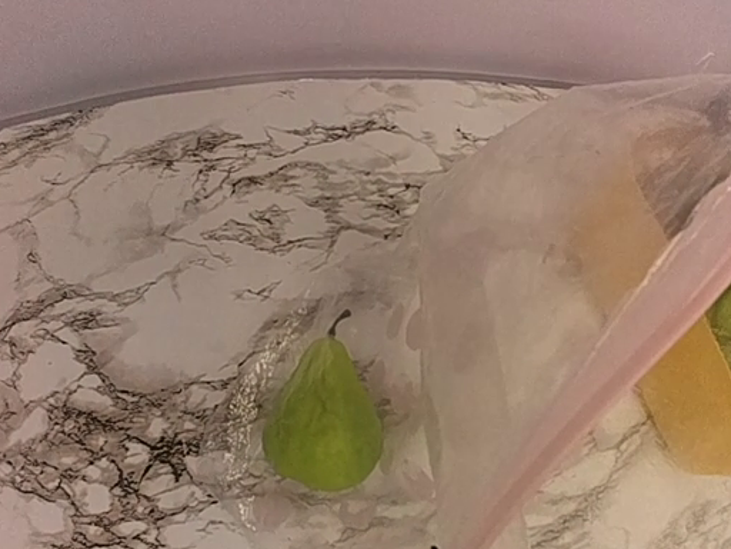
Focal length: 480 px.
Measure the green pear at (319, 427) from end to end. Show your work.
Physical size ~ 9.4 cm
Edge pixels: (300, 359), (338, 491)
Size in the image = sqrt((338 - 300)**2 + (491 - 359)**2) = 137 px
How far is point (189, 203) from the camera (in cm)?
33.9
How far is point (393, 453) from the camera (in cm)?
33.0
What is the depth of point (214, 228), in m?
0.340
